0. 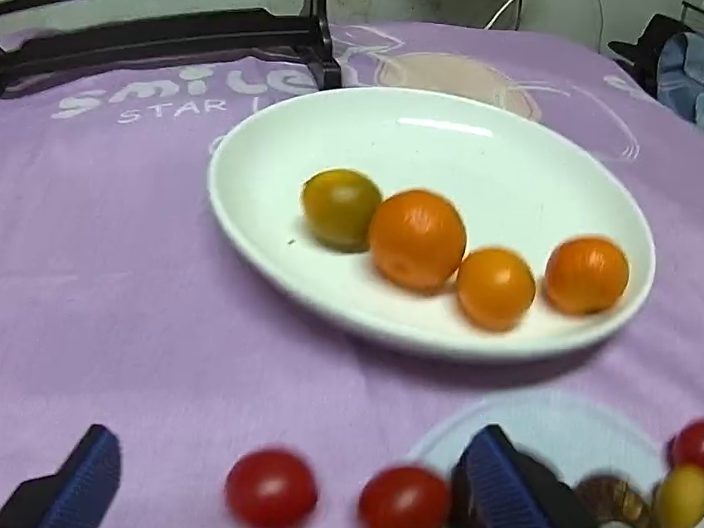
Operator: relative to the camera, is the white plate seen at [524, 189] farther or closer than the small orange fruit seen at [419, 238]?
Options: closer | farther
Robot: farther
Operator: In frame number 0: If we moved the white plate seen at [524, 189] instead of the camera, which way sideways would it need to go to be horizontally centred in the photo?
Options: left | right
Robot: left
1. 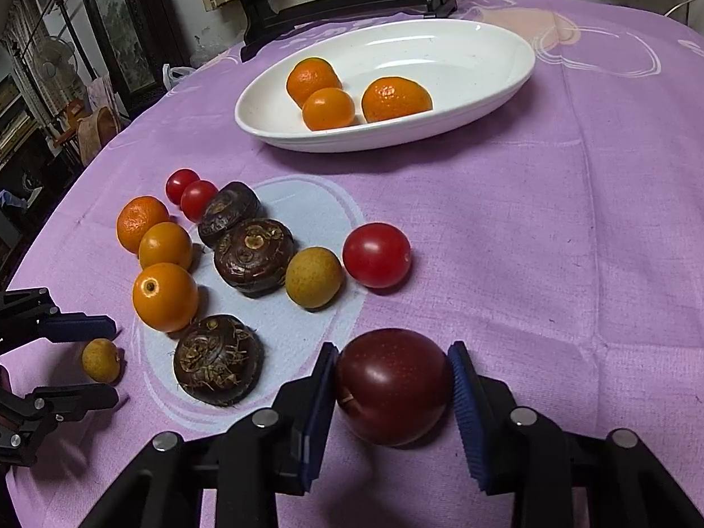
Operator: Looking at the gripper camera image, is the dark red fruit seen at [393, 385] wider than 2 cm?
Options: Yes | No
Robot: Yes
